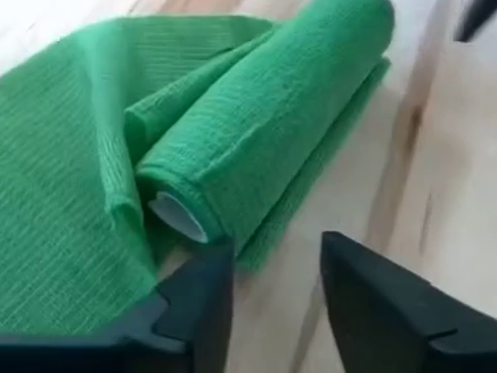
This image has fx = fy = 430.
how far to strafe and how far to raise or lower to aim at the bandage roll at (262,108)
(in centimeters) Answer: 0.2 centimetres to the left, 3.2 centimetres up.
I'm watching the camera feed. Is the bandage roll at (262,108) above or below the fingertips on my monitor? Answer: Above.
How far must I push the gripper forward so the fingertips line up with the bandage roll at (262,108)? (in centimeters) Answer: 2.6 centimetres.
